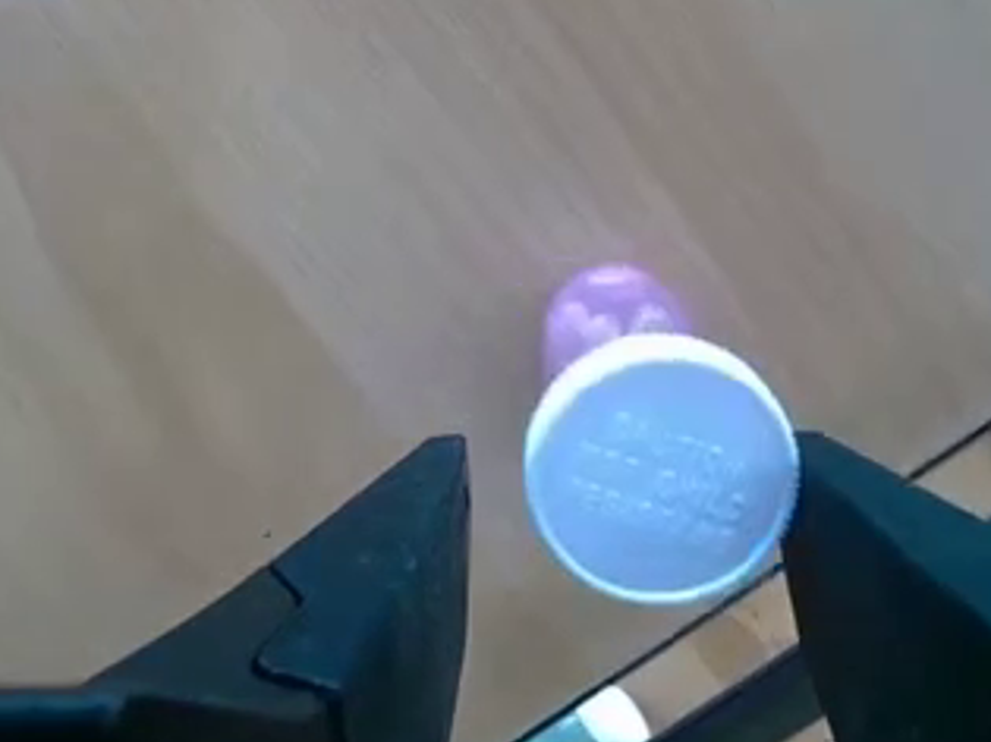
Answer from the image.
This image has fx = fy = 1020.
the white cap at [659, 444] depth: 9 centimetres.
